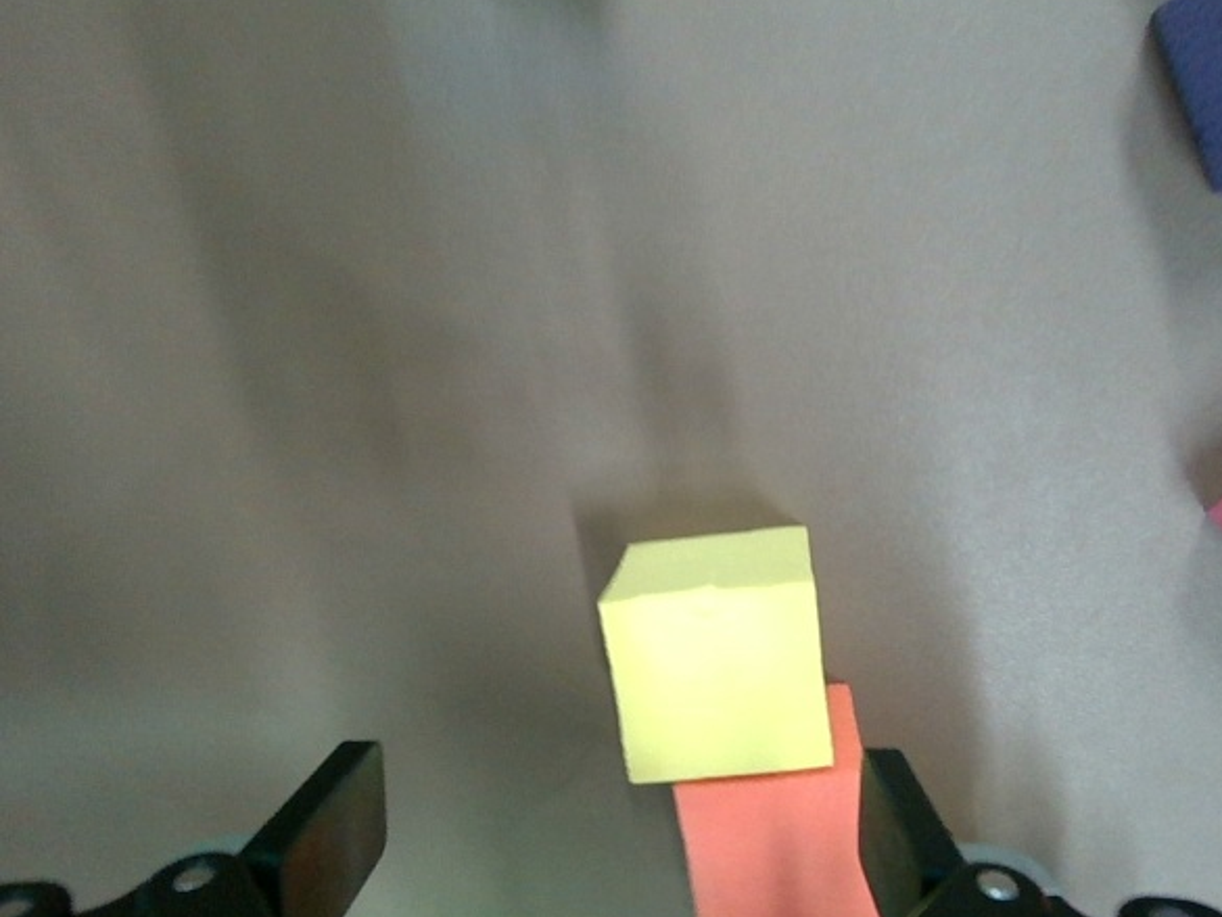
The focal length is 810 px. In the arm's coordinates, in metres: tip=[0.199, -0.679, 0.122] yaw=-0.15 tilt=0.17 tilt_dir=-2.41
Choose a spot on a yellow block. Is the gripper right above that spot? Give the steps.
Yellow block: at (713, 650)
Where the gripper would land: (664, 649)
Error right in the picture: about 0.014 m
Error up in the picture: about 0.000 m
Picture right, in the arm's axes = (cos(yaw), sin(yaw)) = (cos(-0.15), sin(-0.15)) = (0.989, -0.149)
Picture up, in the arm's axes = (-sin(yaw), cos(yaw)) = (0.149, 0.989)
Move = error right * picture right + error up * picture up = 0.014 * (0.989, -0.149) + 0.000 * (0.149, 0.989) = (0.014, -0.002) m
Goal = tip + move = (0.199, -0.679) + (0.014, -0.002) = (0.213, -0.681) m
Distance to move = sqrt(0.014^2 + (-0.002)^2) = 0.014 m
Lined up (within 0.02 m)? 0.014 < 0.02, so yes
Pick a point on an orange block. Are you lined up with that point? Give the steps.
Orange block: at (776, 853)
Where the gripper would land: (664, 649)
Error right in the picture: about 0.031 m
Error up in the picture: about -0.067 m
Picture right, in the arm's axes = (cos(yaw), sin(yaw)) = (cos(-0.15), sin(-0.15)) = (0.989, -0.149)
Picture up, in the arm's axes = (-sin(yaw), cos(yaw)) = (0.149, 0.989)
Move = error right * picture right + error up * picture up = 0.031 * (0.989, -0.149) + (-0.067) * (0.149, 0.989) = (0.021, -0.071) m
Goal = tip + move = (0.199, -0.679) + (0.021, -0.071) = (0.220, -0.750) m
Distance to move = sqrt(0.021^2 + (-0.071)^2) = 0.074 m
Lined up (within 0.02 m)? 0.074 >= 0.02, so no
